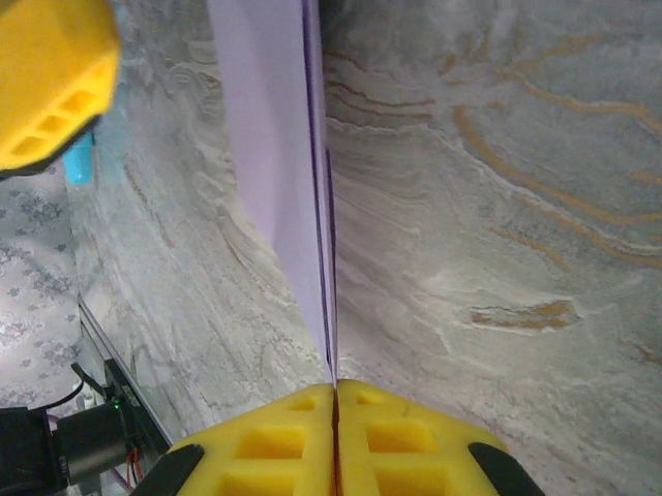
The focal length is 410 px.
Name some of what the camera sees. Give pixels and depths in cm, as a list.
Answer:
- paper plane (271,154): 15.3 cm

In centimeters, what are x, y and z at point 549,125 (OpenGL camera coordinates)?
(4.3, 2.5, -8.0)

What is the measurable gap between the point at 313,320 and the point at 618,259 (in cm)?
10.0

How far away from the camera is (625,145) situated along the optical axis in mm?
71

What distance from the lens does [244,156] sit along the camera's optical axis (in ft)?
0.565

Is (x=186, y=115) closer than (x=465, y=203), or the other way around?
(x=465, y=203)

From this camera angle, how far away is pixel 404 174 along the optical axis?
10.9 cm

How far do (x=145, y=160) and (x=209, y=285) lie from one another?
118mm

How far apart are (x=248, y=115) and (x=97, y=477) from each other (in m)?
0.414

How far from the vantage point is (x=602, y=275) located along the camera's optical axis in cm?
7.7

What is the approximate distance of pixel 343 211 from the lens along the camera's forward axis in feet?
0.427

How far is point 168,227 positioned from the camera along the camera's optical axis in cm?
26.2

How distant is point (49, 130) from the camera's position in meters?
0.129

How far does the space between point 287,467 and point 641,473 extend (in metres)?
0.069

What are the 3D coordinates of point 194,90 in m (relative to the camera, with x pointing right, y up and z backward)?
(-0.069, 0.080, -0.203)

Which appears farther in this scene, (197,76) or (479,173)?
(197,76)

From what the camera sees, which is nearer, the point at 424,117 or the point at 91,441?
the point at 424,117

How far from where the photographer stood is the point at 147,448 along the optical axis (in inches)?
14.50
